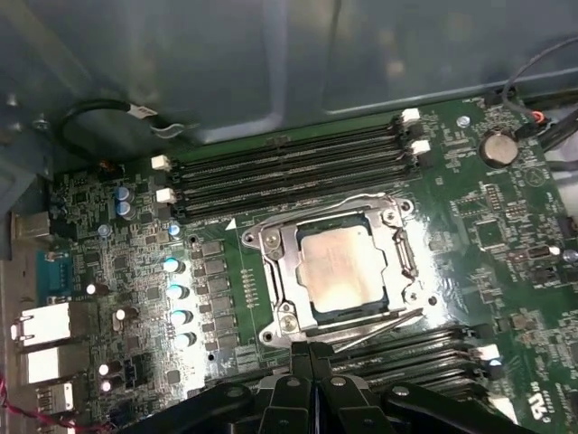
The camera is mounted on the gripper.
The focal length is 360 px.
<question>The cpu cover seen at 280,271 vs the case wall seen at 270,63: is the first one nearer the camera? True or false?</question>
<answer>False.</answer>
